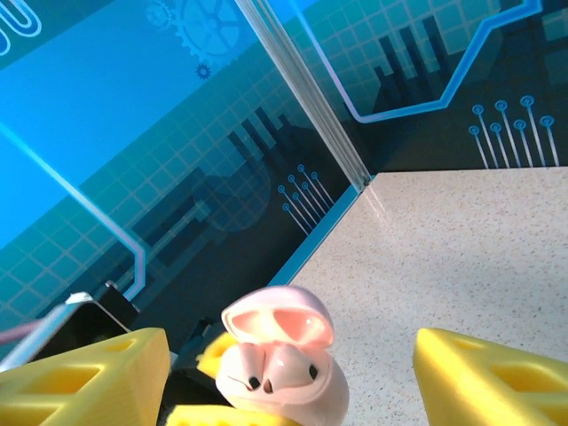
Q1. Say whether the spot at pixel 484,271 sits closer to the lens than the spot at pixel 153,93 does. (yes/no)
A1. Yes.

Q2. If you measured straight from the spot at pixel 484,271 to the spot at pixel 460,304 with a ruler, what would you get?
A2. 0.064 m.

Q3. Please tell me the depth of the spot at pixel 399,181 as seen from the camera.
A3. 0.785 m.

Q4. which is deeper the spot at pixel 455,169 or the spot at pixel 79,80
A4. The spot at pixel 455,169.

